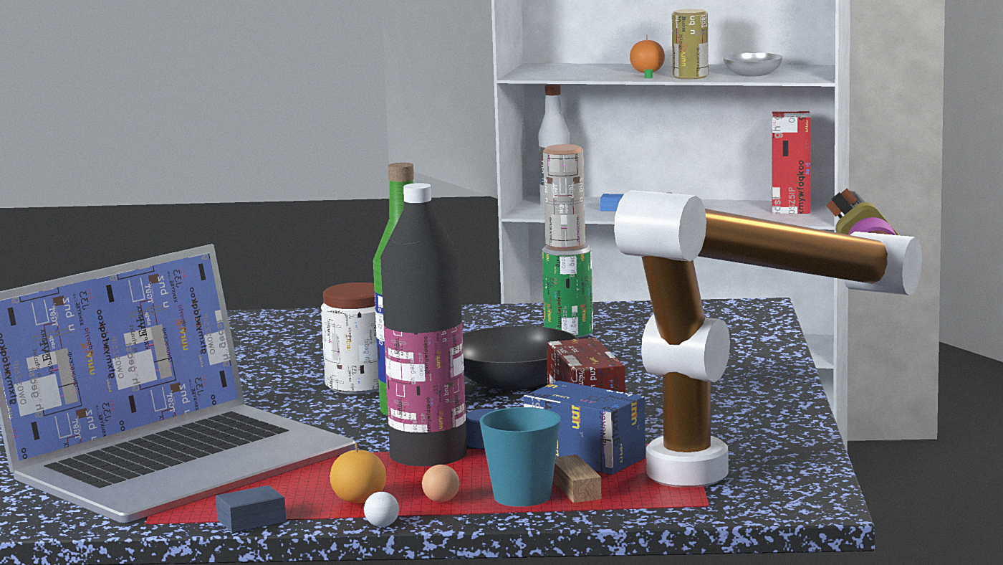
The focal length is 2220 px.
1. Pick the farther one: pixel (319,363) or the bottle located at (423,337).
pixel (319,363)
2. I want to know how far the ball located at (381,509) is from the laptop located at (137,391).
about 1.5 ft
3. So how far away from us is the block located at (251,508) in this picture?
about 7.6 ft
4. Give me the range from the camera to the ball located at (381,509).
about 7.5 ft
